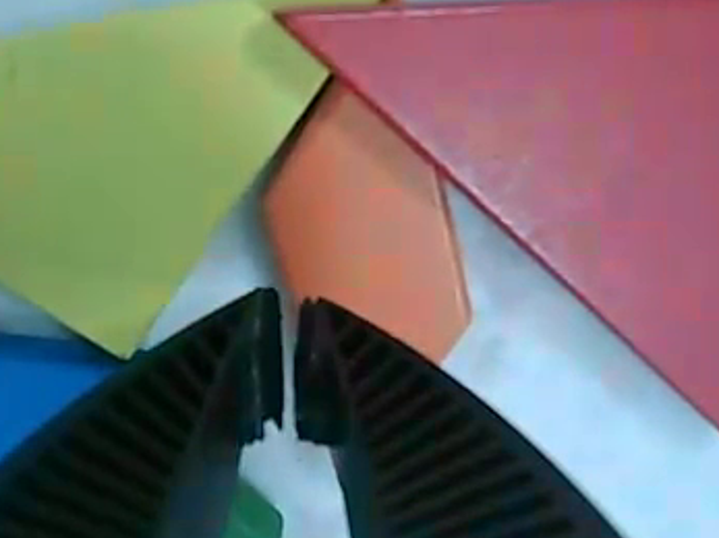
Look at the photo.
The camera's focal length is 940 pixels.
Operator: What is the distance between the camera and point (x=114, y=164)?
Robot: About 12.9 cm.
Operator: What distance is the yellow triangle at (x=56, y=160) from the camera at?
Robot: I'd say 12.8 cm.
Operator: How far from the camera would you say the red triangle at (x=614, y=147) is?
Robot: The depth is 12.7 cm.
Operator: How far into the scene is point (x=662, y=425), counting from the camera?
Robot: Around 15.4 cm.
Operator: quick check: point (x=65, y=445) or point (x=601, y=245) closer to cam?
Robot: Point (x=65, y=445) is closer.
